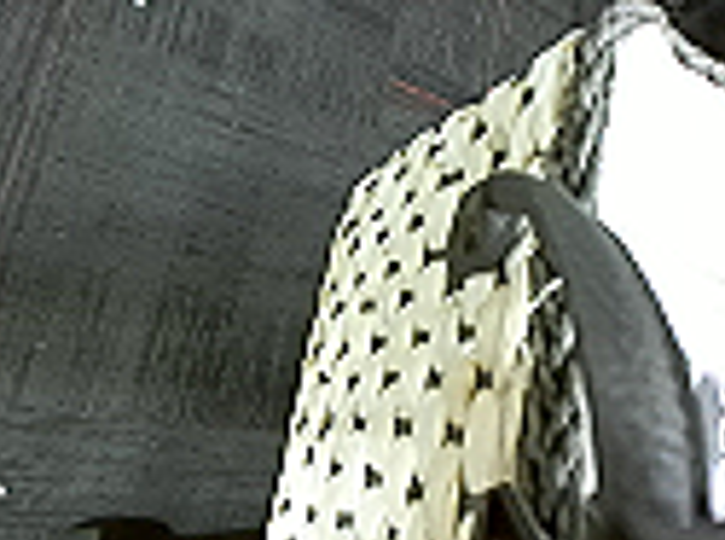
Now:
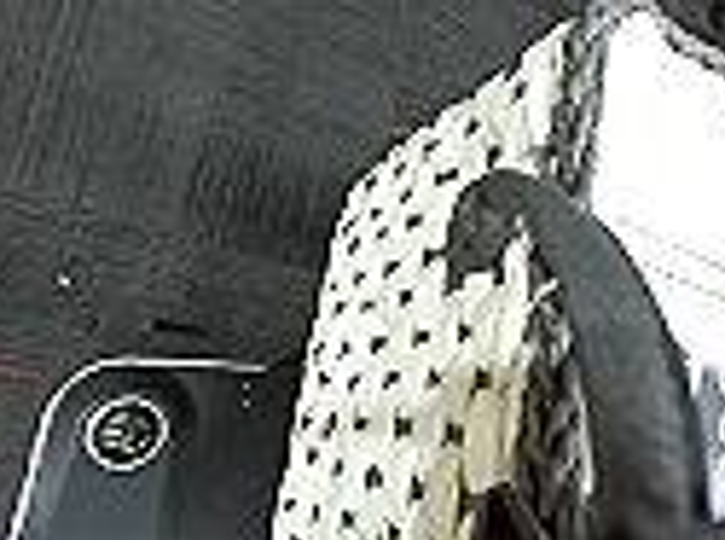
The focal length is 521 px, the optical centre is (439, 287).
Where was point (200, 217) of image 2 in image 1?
[154, 393]
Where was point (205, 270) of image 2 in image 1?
[162, 450]
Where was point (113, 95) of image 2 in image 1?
[56, 276]
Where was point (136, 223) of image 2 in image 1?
[83, 411]
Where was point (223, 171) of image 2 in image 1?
[179, 339]
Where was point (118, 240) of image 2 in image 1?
[62, 434]
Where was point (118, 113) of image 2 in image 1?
[63, 294]
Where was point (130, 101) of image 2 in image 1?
[76, 279]
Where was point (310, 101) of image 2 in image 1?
[272, 252]
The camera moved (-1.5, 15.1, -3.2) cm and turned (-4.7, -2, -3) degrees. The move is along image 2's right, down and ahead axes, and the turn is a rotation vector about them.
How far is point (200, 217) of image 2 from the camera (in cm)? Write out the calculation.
In image 1: (154, 393)
Lens distortion: small
Corrected for the turn = (154, 393) rotated by (4.7, 2, 3) degrees = (177, 334)
Parallax in y = 334 − 217 = 117 px
Pixels from centre = 334 − 287 = 47 px
Depth = (focal length × move down − pixels from centre × move ahead) ÷ parallax = (521 × 15.1 − 47 × (-3.2)) ÷ 117 = (7867.1 − (-150.4)) ÷ 117 = 8017.5 ÷ 117 = 68.5 cm
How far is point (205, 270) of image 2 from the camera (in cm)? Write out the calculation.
In image 1: (162, 450)
Lens distortion: small
Corrected for the turn = (162, 450) rotated by (4.7, 2, 3) degrees = (184, 388)
Parallax in y = 388 − 270 = 118 px
Pixels from centre = 388 − 287 = 101 px
Depth = (focal length × move down − pixels from centre × move ahead) ÷ parallax = (521 × 15.1 − 101 × (-3.2)) ÷ 118 = (7867.1 − (-323.2)) ÷ 118 = 8190.3 ÷ 118 = 69.4 cm
